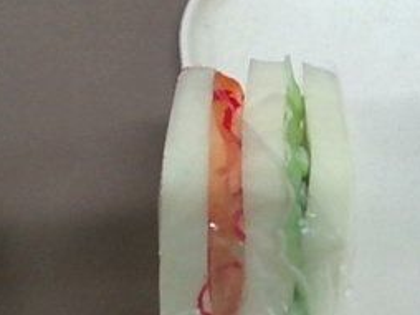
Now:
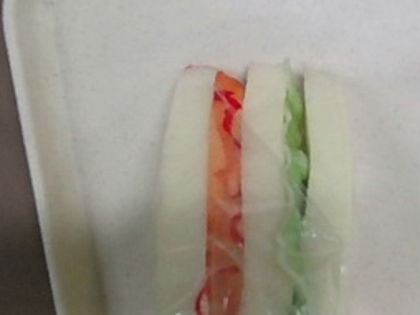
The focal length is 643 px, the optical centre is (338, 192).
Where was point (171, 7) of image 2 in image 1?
[292, 32]
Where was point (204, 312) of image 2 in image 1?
moved
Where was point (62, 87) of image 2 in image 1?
hidden
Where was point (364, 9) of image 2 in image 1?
out of view
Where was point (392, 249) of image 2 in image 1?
out of view
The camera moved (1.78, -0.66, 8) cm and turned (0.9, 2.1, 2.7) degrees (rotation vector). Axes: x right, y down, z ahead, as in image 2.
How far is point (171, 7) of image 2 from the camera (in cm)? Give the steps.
In image 1: (292, 32)
Lens distortion: small
With the camera's turn undone = (292, 32) rotated by (-0.9, -2.1, -2.7) degrees = (261, 45)
Shift in x = 261 − 171 = 90 px
Pixels from centre = 261 − 338 = -77 px
Depth = (focal length × move right − pixels from centre × move ahead) / shift = (643 × 1.78 − (-77) × 8) / 90 = (1144.54 − (-616)) / 90 = 1760.54 / 90 = 19.6 cm
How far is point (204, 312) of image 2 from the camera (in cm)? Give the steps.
In image 1: it moved, so can't triangulate
Depth ≈ 14.0 cm
